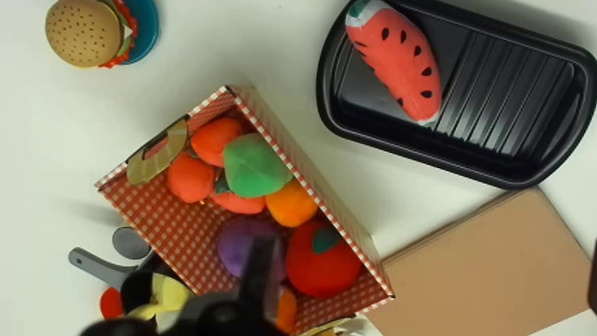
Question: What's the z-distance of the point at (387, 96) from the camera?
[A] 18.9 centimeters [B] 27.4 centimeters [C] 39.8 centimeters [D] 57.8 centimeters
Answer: [D] 57.8 centimeters

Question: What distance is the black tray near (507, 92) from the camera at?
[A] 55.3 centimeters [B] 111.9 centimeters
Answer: [A] 55.3 centimeters

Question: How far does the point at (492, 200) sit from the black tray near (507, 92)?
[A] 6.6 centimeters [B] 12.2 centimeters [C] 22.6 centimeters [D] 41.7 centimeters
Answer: [B] 12.2 centimeters

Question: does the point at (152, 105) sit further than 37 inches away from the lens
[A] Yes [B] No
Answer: [B] No

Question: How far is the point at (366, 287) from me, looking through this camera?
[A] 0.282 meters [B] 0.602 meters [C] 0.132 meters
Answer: [B] 0.602 meters

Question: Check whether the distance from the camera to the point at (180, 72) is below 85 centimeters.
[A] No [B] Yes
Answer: [B] Yes

